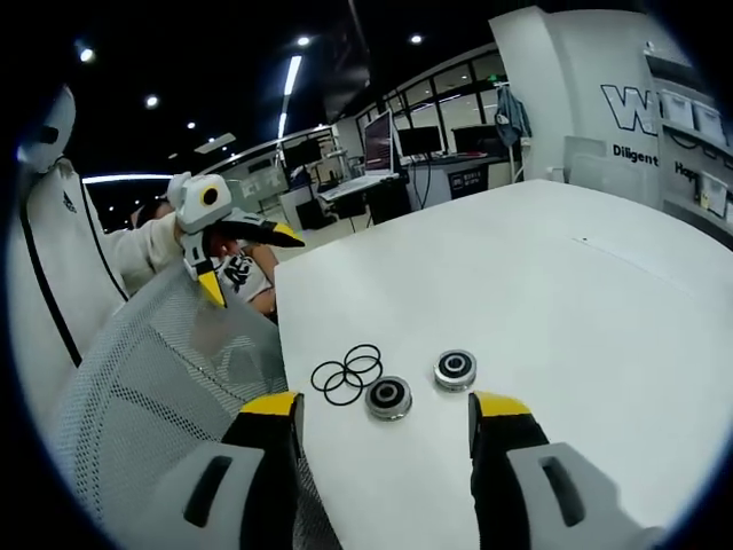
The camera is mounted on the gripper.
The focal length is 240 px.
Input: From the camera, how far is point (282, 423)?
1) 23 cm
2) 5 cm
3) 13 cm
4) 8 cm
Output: 4
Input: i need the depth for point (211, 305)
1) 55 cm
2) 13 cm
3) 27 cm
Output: 3
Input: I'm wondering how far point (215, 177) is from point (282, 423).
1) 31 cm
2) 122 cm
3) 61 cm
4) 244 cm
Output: 1
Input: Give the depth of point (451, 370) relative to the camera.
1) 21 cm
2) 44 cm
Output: 1
